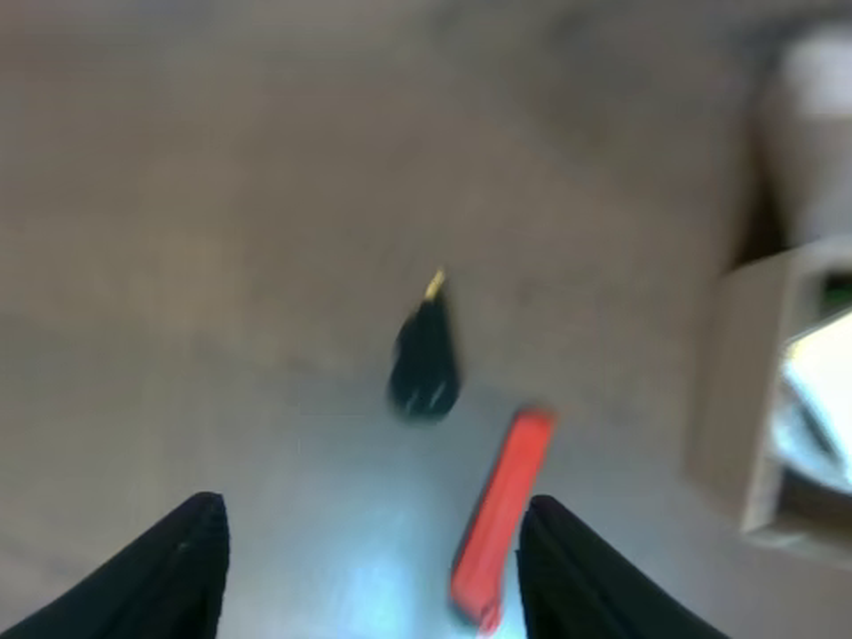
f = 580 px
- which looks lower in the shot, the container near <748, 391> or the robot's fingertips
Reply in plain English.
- The robot's fingertips are lower in the shot.
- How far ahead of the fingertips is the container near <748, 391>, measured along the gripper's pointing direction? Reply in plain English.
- Looks like 18.6 cm.
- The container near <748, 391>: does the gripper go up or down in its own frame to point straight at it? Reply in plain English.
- It's down in the gripper's frame.
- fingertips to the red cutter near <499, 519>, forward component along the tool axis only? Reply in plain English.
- 20.9 cm more.
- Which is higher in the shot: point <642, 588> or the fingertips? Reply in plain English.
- The fingertips are higher in the shot.
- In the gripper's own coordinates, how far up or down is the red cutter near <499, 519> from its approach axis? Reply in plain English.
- Shift 20.9 cm down.
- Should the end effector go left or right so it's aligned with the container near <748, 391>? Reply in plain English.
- The answer is right.
